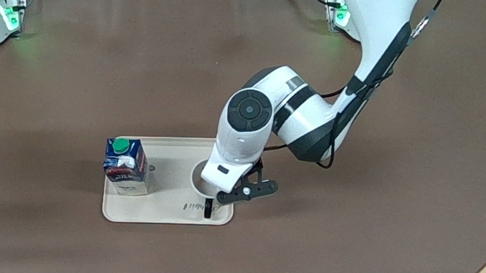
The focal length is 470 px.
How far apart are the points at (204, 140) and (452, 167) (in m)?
0.60
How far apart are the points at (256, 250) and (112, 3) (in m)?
0.79
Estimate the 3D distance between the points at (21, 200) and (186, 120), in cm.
44.9
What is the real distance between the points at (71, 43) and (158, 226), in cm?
57.1
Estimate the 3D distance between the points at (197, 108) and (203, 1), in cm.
33.5
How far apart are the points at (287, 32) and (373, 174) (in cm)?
45.3
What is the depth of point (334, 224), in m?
1.09
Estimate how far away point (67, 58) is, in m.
1.27
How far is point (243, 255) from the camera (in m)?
1.07
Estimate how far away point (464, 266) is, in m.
1.05
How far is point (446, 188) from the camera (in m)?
1.12
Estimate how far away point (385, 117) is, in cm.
118.6
